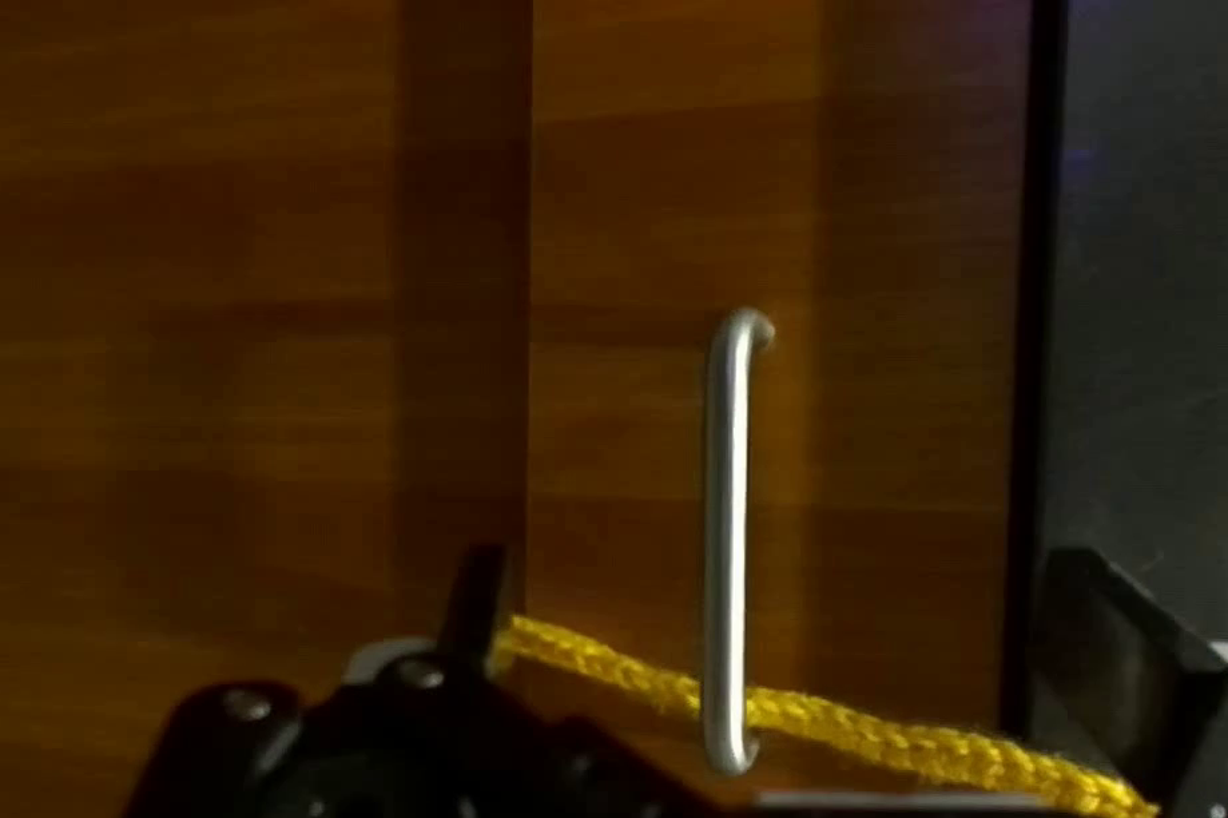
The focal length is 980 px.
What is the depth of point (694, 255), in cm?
22.9
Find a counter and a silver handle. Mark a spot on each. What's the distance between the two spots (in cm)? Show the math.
Counter: pixel (1165, 336), depth: about 19.2 cm
Silver handle: pixel (730, 535), depth: about 20.8 cm
Difference across the image: about 9.2 cm
Depth difference = 20.8 - 19.2 = 1.6 cm
Straight-line distance = sqrt(difference across the image^2 + depth difference^2) = sqrt(9.2^2 + 1.6^2) = 9.3 cm
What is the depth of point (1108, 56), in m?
0.19
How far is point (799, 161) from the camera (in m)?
0.22
